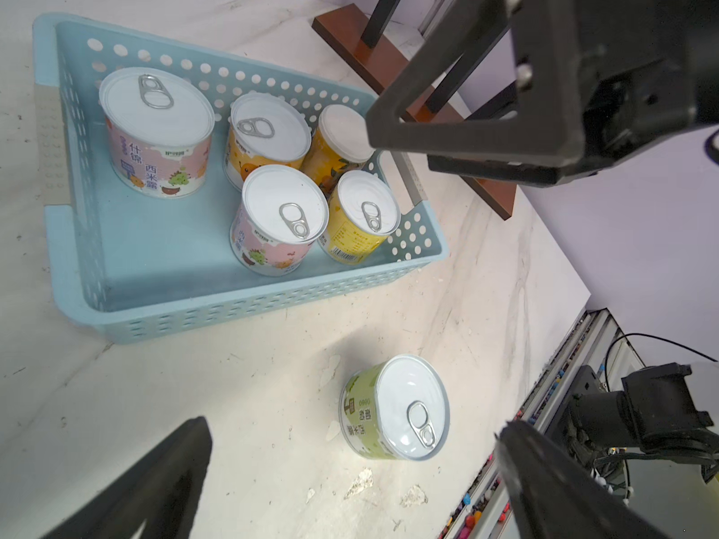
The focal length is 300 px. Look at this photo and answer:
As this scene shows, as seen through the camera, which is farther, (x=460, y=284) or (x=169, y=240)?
(x=460, y=284)

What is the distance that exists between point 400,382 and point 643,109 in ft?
0.697

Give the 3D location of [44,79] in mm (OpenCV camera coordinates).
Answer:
(-188, -106, 178)

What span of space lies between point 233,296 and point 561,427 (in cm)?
45.1

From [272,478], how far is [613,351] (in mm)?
655

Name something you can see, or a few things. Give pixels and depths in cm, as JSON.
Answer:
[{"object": "green-labelled can", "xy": [395, 408], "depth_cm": 23.7}, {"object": "pink label", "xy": [158, 167], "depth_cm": 23.7}]

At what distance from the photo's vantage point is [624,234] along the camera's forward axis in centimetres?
58.9

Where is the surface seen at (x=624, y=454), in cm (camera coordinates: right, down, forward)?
(34.4, 22.5, 39.6)

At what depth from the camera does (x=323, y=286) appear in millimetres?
240

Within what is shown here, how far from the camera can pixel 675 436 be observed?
31.9cm

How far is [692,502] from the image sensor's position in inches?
19.96

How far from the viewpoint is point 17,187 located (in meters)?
0.220

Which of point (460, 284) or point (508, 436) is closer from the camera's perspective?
point (508, 436)

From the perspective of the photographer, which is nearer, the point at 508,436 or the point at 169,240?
the point at 508,436

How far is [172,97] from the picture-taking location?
9.55 inches

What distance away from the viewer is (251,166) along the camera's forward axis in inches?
11.07

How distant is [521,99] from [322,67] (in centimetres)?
47.1

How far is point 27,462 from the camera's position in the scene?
0.174 meters
